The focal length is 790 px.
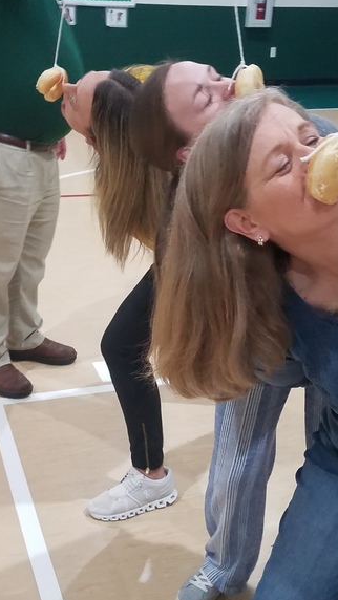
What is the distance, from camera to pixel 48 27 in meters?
2.38

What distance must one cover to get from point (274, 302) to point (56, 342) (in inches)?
73.7

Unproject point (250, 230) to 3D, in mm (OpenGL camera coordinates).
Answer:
(121, 103, -1170)

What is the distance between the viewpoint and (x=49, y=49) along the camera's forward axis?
2382mm

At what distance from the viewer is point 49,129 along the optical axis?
8.15ft

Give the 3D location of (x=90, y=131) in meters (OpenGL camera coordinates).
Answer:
(-0.18, 0.39, -1.82)

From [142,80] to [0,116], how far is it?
2.63 feet

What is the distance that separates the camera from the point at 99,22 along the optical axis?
8.30m

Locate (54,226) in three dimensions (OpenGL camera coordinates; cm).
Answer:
(-40, 26, -276)

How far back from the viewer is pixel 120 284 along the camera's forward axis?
362 cm

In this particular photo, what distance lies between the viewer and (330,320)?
121 cm

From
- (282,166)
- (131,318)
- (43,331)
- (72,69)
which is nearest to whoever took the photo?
(282,166)

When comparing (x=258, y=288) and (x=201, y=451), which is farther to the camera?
(x=201, y=451)

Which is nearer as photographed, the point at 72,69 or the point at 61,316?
the point at 72,69

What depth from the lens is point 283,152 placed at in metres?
1.11

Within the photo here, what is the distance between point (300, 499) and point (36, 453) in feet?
4.10

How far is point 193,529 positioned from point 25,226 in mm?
1108

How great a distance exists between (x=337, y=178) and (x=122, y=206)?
0.80 metres

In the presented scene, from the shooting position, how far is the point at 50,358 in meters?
2.94

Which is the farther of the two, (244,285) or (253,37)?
(253,37)

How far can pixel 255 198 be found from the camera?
1.13 meters

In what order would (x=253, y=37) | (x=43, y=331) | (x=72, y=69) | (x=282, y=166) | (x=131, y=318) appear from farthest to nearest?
(x=253, y=37)
(x=43, y=331)
(x=72, y=69)
(x=131, y=318)
(x=282, y=166)

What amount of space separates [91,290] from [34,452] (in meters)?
1.23
